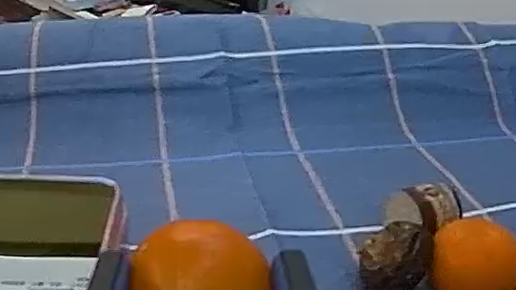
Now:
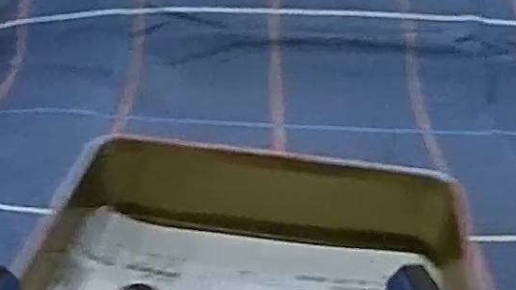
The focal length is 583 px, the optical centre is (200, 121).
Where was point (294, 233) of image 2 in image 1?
[7, 248]
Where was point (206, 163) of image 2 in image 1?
out of view
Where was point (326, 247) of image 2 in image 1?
[32, 258]
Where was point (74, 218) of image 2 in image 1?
out of view
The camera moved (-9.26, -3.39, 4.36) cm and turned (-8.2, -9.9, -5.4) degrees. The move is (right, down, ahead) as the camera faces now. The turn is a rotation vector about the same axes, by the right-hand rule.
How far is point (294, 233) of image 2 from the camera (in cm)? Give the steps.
In image 1: (7, 248)
Lens distortion: too large to triangulate
Depth ≈ 25.2 cm
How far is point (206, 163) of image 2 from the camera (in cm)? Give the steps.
In image 1: out of view, so can't triangulate
Depth ≈ 24.0 cm
